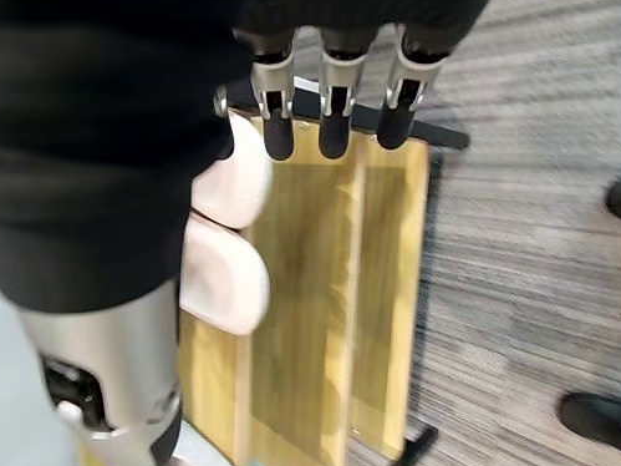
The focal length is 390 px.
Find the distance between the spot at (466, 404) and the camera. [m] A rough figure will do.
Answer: 0.72 m.
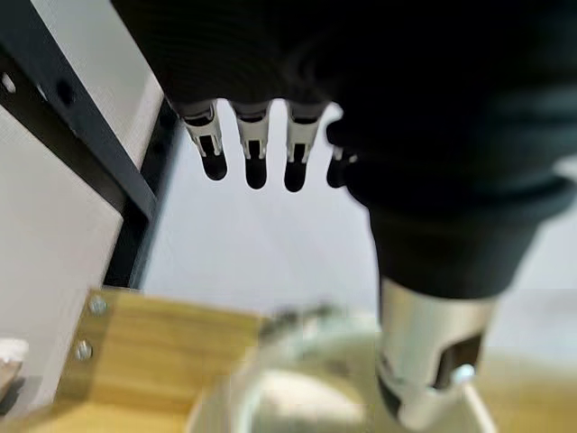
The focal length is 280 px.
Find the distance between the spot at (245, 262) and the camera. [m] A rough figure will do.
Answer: 0.19 m.
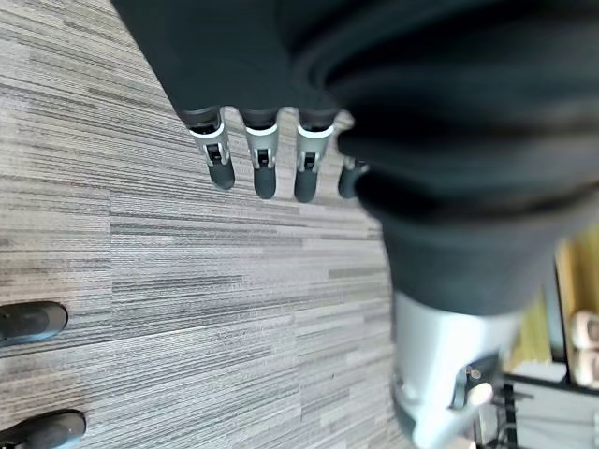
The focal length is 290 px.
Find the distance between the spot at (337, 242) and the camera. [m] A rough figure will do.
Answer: 0.90 m.
